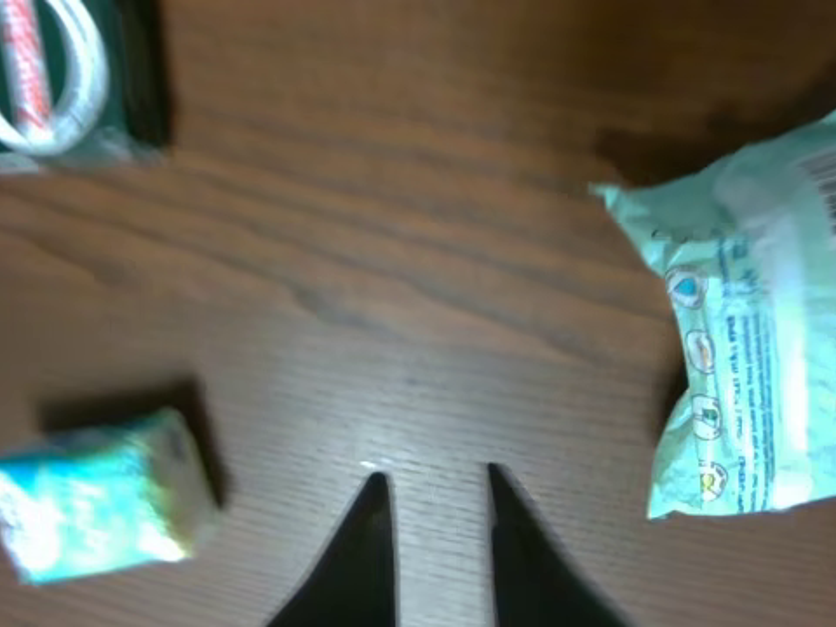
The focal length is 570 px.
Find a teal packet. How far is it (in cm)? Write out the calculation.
Location: (767, 235)
Edges: (748, 147), (762, 511)
Size in pixels = sqrt((762 - 748)**2 + (511 - 147)**2) = 364 px
Actual size ~ 10.3 cm
Depth = focal length * actual size / size in pixels = 570 * 10.3 / 364 = 16.1 cm
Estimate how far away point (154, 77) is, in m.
0.196
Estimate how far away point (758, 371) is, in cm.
14.9
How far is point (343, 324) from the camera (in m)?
0.206
